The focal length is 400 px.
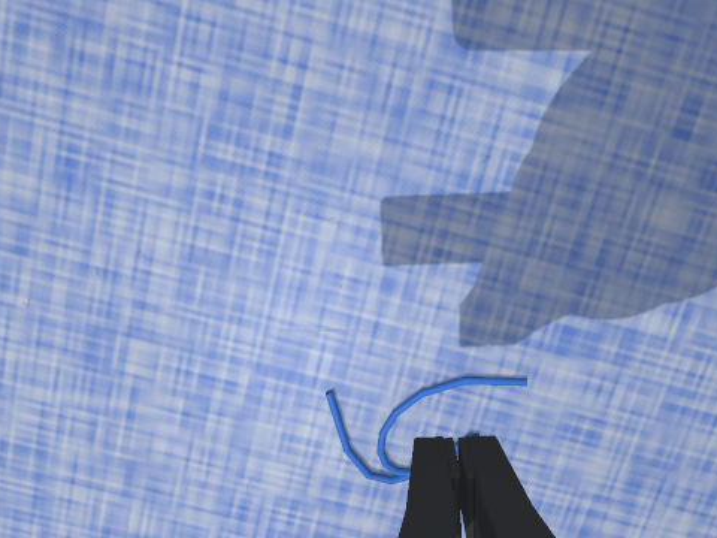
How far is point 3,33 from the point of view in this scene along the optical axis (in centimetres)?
15.0

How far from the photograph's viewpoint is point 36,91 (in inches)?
5.99

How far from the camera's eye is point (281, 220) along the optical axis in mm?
149

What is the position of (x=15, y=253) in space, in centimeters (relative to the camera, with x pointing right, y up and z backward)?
(-12.6, 0.6, -16.3)

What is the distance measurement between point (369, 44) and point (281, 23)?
0.031 m

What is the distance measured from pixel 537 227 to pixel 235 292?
0.115 m

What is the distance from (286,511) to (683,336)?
172mm

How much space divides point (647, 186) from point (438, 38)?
9.1 cm

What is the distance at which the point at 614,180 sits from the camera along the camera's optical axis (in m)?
0.133

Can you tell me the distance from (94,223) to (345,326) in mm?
99

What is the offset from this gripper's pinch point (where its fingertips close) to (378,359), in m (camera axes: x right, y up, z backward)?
(-0.016, 0.013, -0.058)

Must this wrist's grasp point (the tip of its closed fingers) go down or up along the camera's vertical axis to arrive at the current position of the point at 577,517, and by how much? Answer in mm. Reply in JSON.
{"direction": "down", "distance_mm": 54}

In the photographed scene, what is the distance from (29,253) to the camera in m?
0.162

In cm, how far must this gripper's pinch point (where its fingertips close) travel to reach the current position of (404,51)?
12.9

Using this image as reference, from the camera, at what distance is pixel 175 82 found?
0.146 meters

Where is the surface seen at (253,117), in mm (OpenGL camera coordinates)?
(-36, 53, -145)

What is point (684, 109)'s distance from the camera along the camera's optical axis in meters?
0.127

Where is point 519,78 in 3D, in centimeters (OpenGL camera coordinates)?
(5.6, 6.6, -13.2)

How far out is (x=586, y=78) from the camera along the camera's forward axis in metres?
0.129

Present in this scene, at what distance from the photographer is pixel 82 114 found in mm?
152

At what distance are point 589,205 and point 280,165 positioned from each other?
112 millimetres
